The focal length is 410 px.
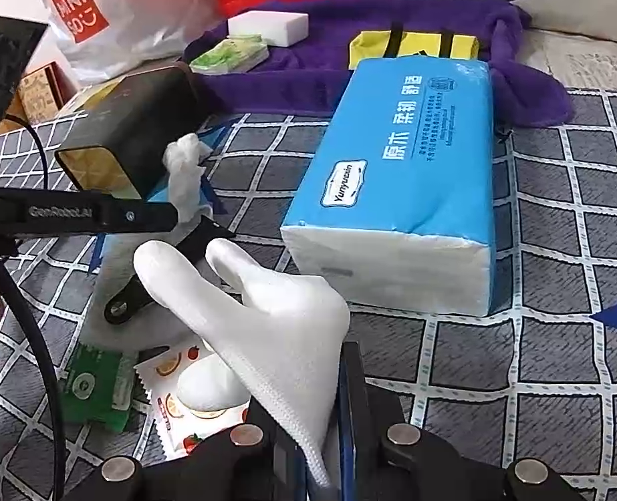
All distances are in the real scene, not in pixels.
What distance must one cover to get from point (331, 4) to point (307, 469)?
0.486 m

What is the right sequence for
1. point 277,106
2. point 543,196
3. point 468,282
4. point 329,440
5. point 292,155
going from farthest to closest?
point 277,106 → point 292,155 → point 543,196 → point 468,282 → point 329,440

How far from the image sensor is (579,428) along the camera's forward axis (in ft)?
0.403

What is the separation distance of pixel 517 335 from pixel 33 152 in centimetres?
56.7

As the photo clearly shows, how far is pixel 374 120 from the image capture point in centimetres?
19.9

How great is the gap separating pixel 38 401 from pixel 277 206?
0.206 metres

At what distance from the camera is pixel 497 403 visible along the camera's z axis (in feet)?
0.482

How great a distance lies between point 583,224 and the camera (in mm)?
194

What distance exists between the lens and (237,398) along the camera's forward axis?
0.389 ft

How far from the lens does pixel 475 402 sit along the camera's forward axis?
15.4cm

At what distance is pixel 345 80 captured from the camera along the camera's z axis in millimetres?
287

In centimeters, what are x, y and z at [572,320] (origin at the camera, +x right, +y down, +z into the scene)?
(12.1, 3.3, 15.8)

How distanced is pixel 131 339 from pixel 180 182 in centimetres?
11.5

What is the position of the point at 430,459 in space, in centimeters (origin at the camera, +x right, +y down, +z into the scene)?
(2.4, 4.1, 7.1)

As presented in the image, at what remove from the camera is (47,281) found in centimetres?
27.6

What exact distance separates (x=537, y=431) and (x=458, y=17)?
40.0 centimetres

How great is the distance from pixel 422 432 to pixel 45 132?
56.4cm

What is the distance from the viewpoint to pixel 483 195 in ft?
0.507

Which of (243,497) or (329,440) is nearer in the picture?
(243,497)

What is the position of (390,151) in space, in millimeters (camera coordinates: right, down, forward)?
(37, -45, 179)

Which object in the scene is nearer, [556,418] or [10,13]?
[556,418]

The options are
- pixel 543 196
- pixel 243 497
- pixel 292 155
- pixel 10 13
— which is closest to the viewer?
pixel 243 497

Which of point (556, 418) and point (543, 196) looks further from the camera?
point (543, 196)
